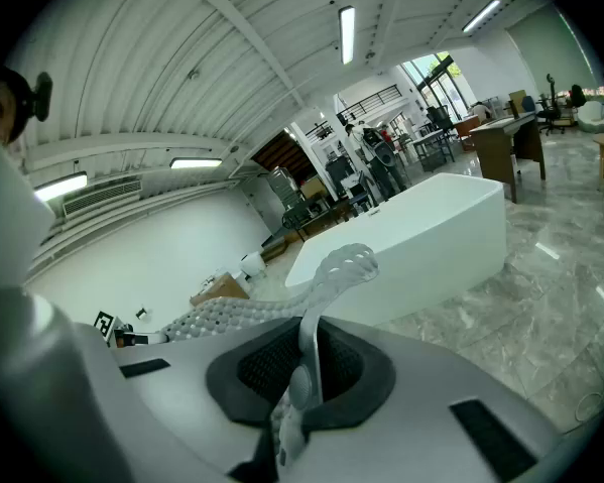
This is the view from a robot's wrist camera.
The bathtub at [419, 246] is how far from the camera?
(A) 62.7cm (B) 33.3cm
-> A
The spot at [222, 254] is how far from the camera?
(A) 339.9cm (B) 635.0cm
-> A
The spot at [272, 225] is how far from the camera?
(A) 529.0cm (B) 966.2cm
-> A
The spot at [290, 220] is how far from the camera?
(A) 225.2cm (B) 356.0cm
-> B
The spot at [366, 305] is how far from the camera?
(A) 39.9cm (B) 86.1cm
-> B
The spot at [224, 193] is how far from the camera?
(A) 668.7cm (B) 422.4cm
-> B
